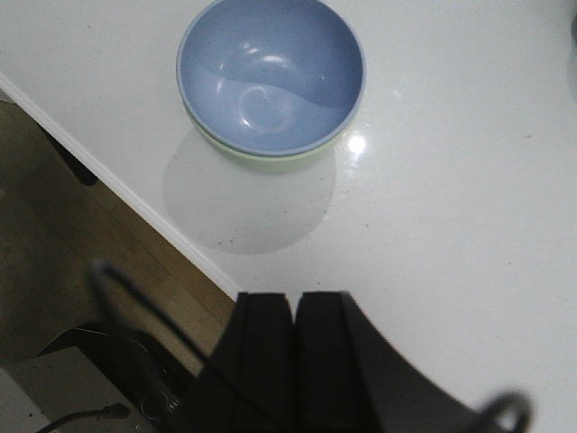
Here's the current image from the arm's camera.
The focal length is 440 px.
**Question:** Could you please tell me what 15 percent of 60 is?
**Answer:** It is 9.

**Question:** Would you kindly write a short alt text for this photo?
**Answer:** A robot gripper's view of a blue bowl stacked on a pale green one near the edge of a white table.

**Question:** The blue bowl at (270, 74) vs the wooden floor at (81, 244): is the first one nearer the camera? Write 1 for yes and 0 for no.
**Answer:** 1

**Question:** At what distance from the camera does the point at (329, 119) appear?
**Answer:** 0.349 meters

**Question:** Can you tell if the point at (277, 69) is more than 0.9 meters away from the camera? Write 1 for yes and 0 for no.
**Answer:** 0

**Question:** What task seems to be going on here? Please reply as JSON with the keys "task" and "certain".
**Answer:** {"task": "possibly handling or stacking bowls on a table", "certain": false}

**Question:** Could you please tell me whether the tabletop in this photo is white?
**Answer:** Yes, the tabletop is white.

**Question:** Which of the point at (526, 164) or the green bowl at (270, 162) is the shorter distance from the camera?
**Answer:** The green bowl at (270, 162)

